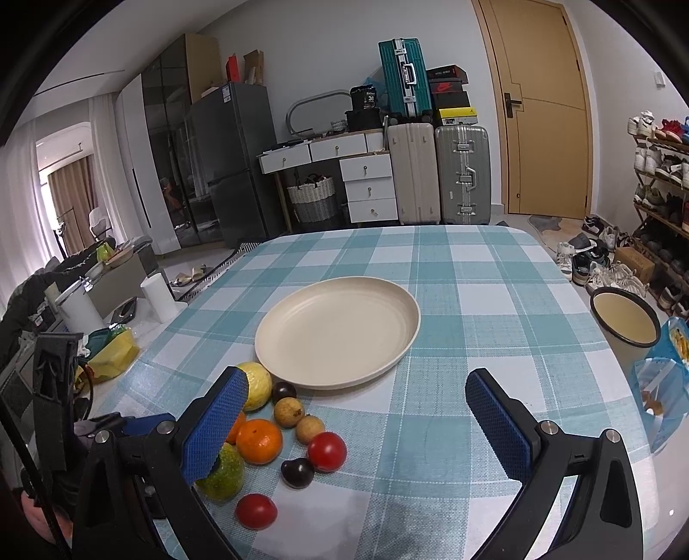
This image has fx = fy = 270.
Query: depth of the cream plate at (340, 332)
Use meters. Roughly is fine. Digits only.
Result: 0.4
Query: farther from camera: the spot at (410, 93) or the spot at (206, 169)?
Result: spot at (206, 169)
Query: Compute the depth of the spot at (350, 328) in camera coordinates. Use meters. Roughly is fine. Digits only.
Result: 0.4
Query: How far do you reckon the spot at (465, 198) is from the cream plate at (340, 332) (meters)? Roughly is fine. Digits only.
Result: 1.9
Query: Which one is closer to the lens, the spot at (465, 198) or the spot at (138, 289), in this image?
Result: spot at (138, 289)
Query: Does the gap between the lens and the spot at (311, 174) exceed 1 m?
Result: yep
